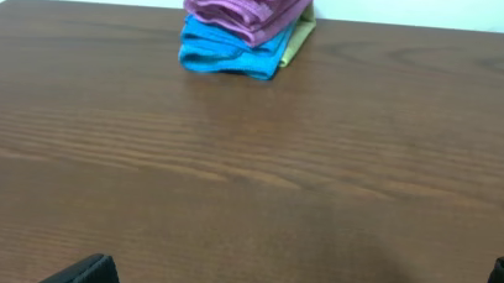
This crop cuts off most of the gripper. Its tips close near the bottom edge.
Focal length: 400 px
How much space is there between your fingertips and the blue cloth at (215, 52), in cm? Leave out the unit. 39.0
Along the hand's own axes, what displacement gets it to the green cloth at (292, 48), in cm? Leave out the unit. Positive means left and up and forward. (1.0, -5.2, 42.7)
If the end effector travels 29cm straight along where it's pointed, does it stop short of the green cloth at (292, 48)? Yes
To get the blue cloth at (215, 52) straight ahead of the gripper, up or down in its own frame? down
